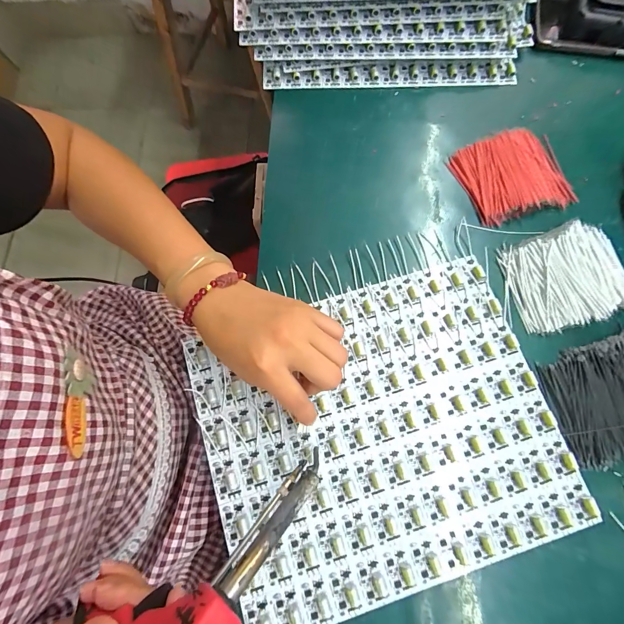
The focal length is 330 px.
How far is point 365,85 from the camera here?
1.242 ft

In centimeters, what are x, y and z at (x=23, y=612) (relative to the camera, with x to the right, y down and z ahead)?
(-16.8, 17.5, 19.2)

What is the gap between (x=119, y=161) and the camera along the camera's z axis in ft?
1.026

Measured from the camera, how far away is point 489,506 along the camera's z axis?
0.877 feet

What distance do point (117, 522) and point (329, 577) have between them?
195mm

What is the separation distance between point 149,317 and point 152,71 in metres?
1.508

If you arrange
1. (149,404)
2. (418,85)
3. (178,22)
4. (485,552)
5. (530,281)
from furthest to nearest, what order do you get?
(178,22) > (418,85) > (149,404) > (530,281) > (485,552)

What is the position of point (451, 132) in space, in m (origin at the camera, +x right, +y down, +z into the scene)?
(0.152, -0.196, 0.358)

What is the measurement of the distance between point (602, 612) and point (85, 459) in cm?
39.5

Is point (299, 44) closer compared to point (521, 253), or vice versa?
point (521, 253)

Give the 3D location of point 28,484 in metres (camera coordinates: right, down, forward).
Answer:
(-0.162, 0.099, 0.188)

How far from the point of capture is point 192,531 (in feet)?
1.089

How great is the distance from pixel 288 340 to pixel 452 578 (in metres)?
0.228

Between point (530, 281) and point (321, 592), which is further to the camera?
point (530, 281)

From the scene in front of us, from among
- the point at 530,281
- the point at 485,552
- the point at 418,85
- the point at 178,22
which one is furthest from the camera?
the point at 178,22

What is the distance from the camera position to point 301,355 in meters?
0.232

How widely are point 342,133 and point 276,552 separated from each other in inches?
15.87

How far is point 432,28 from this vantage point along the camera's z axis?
355 millimetres

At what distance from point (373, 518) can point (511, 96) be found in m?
0.455

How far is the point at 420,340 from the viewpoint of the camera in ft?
0.988

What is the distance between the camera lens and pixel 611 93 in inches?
14.64

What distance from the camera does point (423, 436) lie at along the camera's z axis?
28.1 centimetres

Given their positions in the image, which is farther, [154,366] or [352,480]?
[154,366]
